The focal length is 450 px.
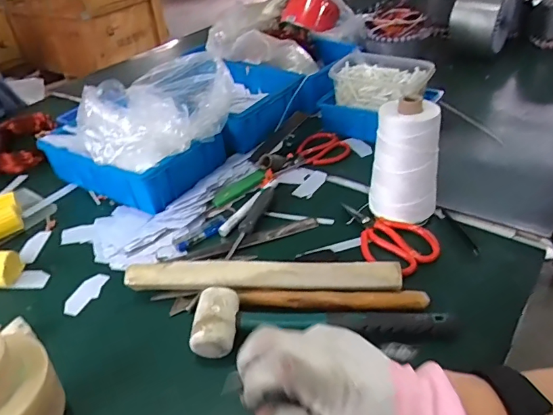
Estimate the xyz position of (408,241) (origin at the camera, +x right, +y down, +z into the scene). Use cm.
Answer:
(17.7, 4.6, 60.9)

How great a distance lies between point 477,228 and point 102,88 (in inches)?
23.96

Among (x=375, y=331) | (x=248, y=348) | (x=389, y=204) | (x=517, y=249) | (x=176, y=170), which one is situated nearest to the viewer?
(x=248, y=348)

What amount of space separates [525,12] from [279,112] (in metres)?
0.602

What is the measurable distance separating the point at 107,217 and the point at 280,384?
550mm

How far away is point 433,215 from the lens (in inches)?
25.28

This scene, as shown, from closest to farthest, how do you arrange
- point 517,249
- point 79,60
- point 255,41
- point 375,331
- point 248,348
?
point 248,348 < point 375,331 < point 517,249 < point 255,41 < point 79,60

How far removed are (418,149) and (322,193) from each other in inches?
7.04

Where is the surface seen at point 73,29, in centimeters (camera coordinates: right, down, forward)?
(-107.7, -94.1, 240.0)

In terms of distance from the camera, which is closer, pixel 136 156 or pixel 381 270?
pixel 381 270

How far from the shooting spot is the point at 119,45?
247.0cm

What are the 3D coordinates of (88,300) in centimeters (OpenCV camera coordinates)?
(-24.4, 12.1, 59.0)

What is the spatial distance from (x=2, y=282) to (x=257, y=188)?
387 mm

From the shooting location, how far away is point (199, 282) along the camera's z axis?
548 millimetres

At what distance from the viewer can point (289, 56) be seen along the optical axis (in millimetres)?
911

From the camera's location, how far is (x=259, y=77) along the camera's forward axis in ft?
3.015

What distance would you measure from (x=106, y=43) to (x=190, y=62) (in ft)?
6.570

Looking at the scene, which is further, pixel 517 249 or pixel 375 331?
pixel 517 249

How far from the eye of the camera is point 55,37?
240.9 centimetres

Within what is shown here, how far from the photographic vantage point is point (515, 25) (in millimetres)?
991

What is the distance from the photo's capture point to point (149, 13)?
257.7 centimetres

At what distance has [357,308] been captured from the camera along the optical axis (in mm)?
523

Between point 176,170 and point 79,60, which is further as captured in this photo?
point 79,60
